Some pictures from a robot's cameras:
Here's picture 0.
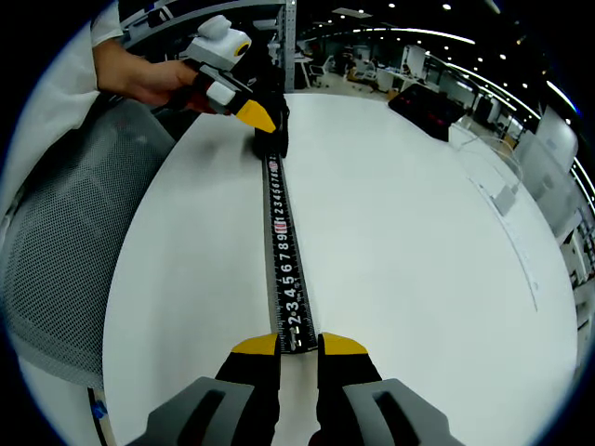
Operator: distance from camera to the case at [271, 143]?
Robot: About 24.4cm
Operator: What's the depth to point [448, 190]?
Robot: About 23.1cm
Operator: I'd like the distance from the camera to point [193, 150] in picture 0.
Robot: About 29.0cm
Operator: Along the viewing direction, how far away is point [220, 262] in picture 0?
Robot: About 15.8cm
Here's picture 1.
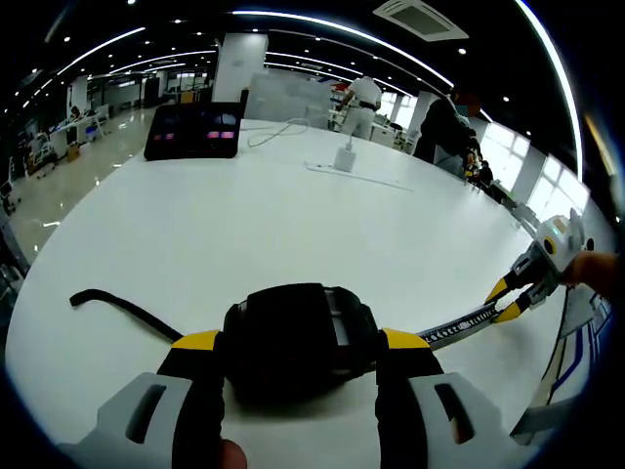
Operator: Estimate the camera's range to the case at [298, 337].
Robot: About 7.3cm
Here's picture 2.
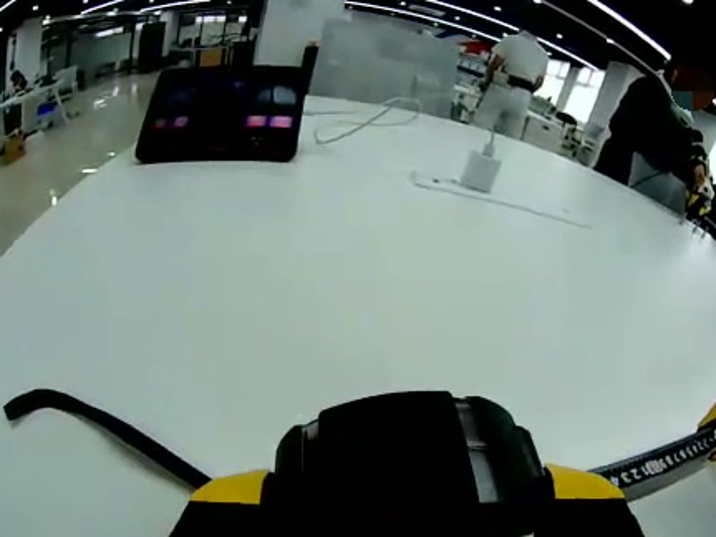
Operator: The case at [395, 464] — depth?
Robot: About 6.8cm
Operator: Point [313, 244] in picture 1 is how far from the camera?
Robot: About 24.8cm
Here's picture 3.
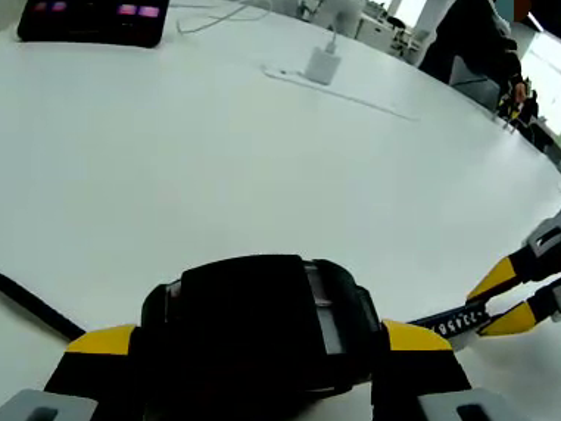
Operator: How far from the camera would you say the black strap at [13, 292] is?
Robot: About 10.3cm
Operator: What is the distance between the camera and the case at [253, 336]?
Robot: About 7.9cm
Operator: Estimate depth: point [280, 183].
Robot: About 26.0cm
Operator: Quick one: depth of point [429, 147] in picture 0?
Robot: About 32.5cm
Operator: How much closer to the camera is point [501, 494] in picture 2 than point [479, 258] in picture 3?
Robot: 23.1cm
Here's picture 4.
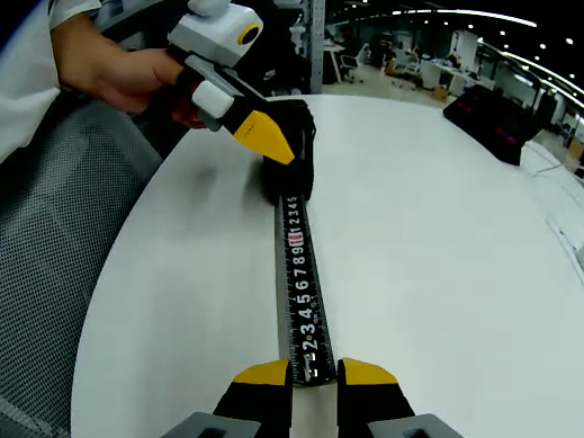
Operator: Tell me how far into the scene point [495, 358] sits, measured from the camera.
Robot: About 10.1cm
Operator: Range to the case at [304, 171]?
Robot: About 21.7cm
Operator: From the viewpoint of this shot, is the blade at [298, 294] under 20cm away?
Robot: Yes
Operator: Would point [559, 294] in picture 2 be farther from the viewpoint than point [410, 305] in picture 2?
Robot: Yes
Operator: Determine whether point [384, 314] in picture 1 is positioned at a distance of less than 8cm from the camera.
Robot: No
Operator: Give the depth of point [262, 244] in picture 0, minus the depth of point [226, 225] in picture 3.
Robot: -3.8cm
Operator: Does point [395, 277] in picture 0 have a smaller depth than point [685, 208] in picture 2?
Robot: Yes
